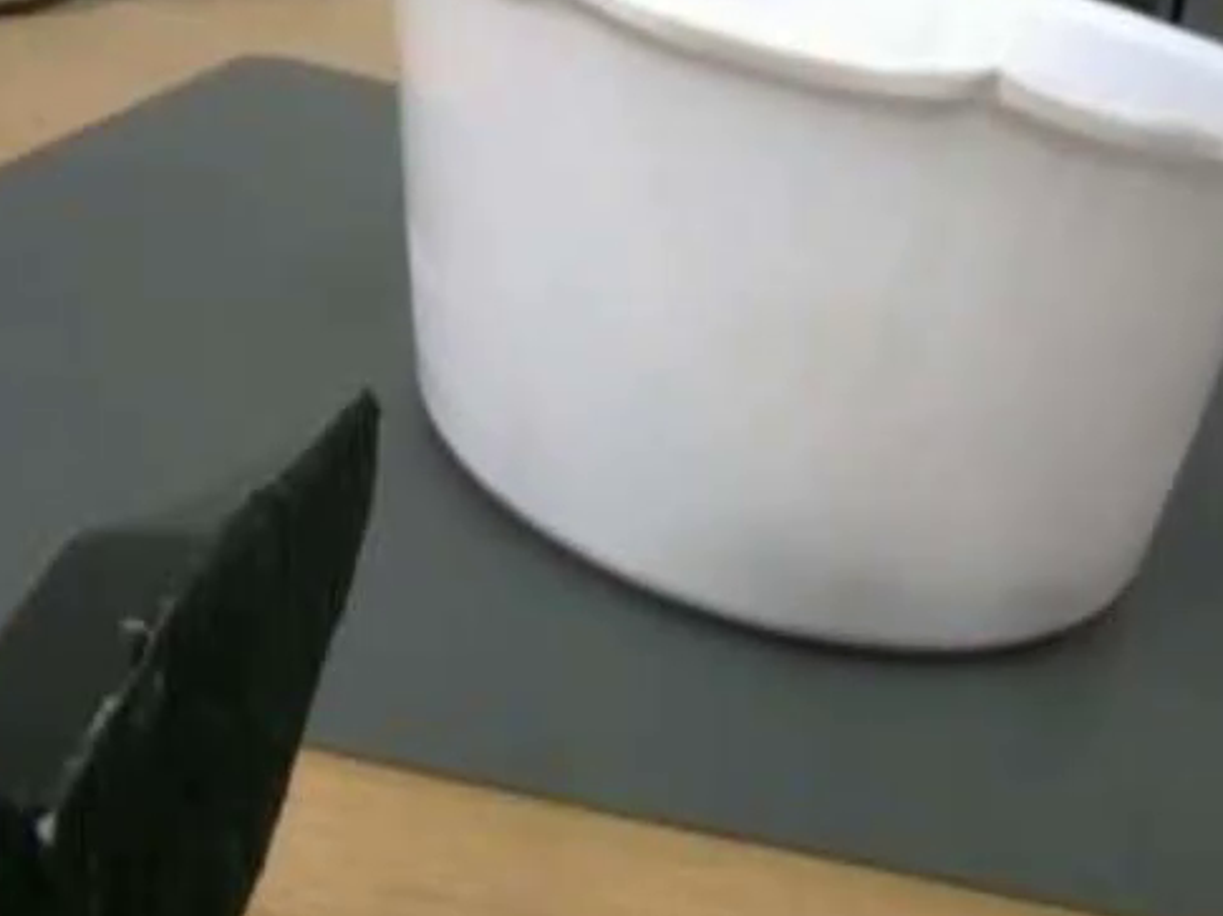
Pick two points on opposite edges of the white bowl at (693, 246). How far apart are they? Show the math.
Real size ≈ 17.4 cm
Edges: (405, 166), (1209, 391)
Size in the image = √((1209 - 405)² + (391 - 166)²) = 835 px
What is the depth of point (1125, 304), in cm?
23.1
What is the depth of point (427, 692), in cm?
22.9
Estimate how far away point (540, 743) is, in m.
0.225
